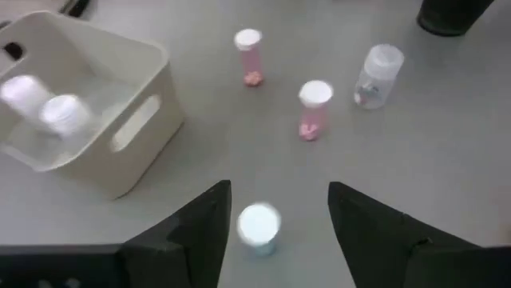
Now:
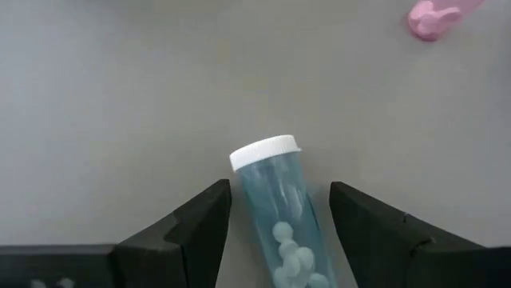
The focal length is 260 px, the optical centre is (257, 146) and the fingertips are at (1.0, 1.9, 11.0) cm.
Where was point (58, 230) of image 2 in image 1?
out of view
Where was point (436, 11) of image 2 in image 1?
[309, 130]
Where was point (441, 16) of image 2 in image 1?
[311, 132]
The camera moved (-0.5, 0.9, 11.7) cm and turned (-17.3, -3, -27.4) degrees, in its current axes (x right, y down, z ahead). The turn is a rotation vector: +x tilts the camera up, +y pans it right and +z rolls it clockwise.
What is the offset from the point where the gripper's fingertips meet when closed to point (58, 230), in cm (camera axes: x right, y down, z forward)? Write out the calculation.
In image 1: out of view, so can't triangulate
Estimated depth ≈ 10.3 cm
Right of the camera = (x − centre x) × depth / focal length = (58 − 257) × 10.3 / 260 = -7.9 cm
Down from the camera = (y − centre y) × depth / focal length = (230 − 146) × 10.3 / 260 = 3.3 cm
From the fingertips = (right, down, depth) − fingertips = (-7.9, 3.3, 10.3) − (1.0, 1.9, 11.0) = (-8.9, 1.4, -0.7) cm
Is that point where the fingertips would close? no
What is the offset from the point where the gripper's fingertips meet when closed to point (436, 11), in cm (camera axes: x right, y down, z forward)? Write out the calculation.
In image 1: (309, 130)
Lens distortion: small
Corrected for the turn = (309, 130) rotated by (17.3, 3, 27.4) degrees = (347, 81)
Parallax in x = 347 − 436 = -89 px
Pixels from centre = 347 − 257 = 90 px
Depth = (focal length × move right − pixels from centre × move ahead) / parallax = (260 × (-0.5) − 90 × 11.7) / (-89) = (-130 − 1053) / (-89) = -1183 / (-89) = 13.3 cm
Right of the camera ≈ 9.3 cm
Down from the camera ≈ -7.0 cm
From the fingertips = (right, down, depth) − fingertips = (9.3, -7.0, 13.3) − (1.0, 1.9, 11.0) = (8.3, -8.9, 2.3) cm
Is that point where the fingertips would close? no
